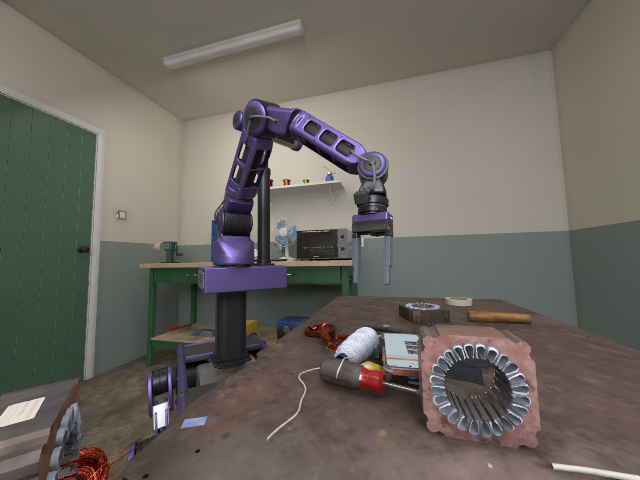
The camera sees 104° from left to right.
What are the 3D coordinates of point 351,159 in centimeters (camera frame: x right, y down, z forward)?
(7.0, -17.9, 55.7)

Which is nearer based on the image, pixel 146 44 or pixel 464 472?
pixel 464 472

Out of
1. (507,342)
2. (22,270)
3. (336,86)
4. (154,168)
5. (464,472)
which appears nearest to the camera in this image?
(464,472)

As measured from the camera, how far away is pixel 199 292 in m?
2.800

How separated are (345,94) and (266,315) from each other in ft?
7.801

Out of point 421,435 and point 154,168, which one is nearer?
point 421,435

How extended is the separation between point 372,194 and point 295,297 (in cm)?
210.9

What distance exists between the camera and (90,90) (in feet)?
6.810

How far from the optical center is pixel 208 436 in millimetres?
270

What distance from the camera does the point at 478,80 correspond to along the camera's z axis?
2195 mm

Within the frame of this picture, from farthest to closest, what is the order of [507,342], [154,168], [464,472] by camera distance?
[154,168]
[507,342]
[464,472]

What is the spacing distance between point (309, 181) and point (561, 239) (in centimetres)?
216.5

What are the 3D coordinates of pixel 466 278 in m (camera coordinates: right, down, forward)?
(1.238, 0.325, 2.112)

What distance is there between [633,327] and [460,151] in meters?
1.598

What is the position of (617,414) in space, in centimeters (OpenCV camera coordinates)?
(35.1, 20.6, 29.5)

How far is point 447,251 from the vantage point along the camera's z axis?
216.5 centimetres

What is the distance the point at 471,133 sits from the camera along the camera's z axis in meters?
2.180

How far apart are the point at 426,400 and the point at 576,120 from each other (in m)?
2.576

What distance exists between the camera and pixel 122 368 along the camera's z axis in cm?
216.1

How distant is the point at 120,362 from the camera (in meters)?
2.225

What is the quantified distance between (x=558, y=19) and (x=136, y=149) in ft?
11.924

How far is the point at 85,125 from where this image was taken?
202.0 cm

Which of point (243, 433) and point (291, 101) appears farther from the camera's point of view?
point (291, 101)
